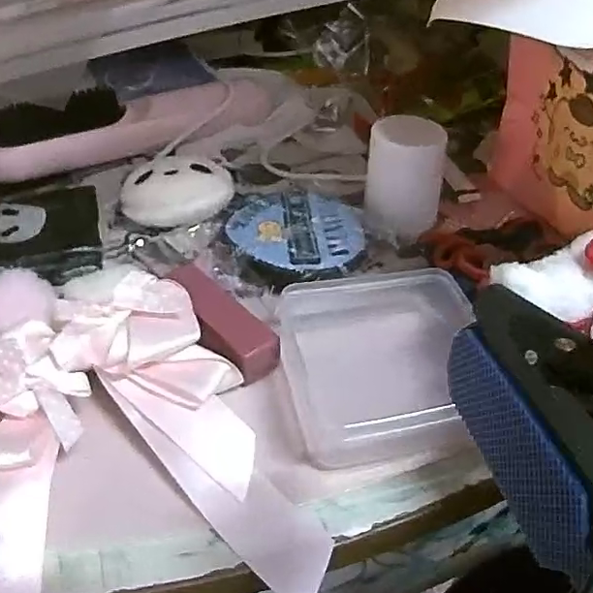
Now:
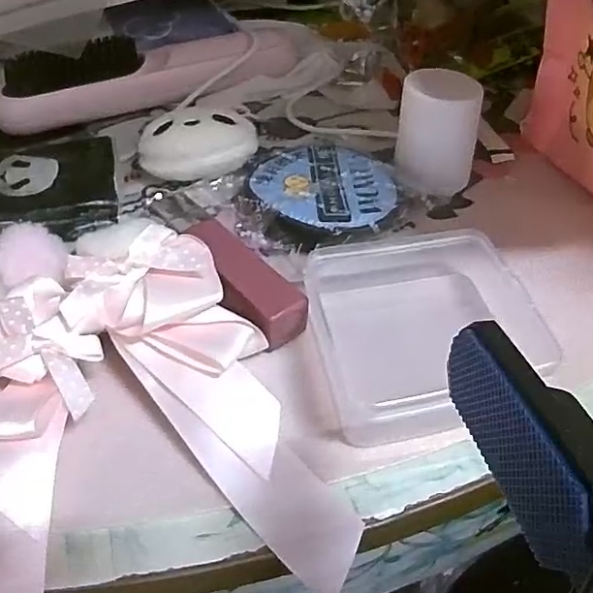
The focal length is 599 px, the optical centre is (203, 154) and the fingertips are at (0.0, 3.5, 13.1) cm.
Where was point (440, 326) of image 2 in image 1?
[408, 357]
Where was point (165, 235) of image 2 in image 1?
[146, 280]
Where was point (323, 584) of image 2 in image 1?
out of view
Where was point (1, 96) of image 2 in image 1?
out of view
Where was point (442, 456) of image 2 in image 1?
[406, 479]
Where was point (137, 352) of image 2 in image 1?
[122, 388]
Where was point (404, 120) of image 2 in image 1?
[372, 166]
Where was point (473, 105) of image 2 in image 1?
[437, 150]
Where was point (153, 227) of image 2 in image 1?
[135, 272]
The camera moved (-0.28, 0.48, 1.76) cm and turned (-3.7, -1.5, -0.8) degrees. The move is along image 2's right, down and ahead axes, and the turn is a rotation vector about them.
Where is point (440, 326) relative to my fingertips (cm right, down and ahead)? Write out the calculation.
In image 1: (408, 357)
Lens distortion: too large to triangulate
Depth ≈ 20.7 cm
Right of the camera ≈ 9.0 cm
Down from the camera ≈ 6.5 cm
From the fingertips = (right, down, depth) - fingertips = (9.0, 6.5, 20.7) - (0.0, 3.5, 13.1) = (9.0, 3.0, 7.6) cm
Between the fingers? no
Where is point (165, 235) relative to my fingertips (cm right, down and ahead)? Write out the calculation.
In image 1: (146, 280)
Lens distortion: small
With the camera's turn undone = (146, 280) rotated by (3.7, 1.5, 0.8) degrees = (161, 239)
Shift in x = 161 - 165 = -4 px, too small to triangulate
Depth ≈ 20.7 cm
Right of the camera = (x - centre x) × depth / focal length = (165 - 203) × 20.7 / 599 = -1.3 cm
Down from the camera = (y - centre y) × depth / focal length = (235 - 154) × 20.7 / 599 = 2.8 cm
From the fingertips = (right, down, depth) - fingertips = (-1.3, 2.8, 20.7) - (0.0, 3.5, 13.1) = (-1.3, -0.7, 7.6) cm
Between the fingers? no
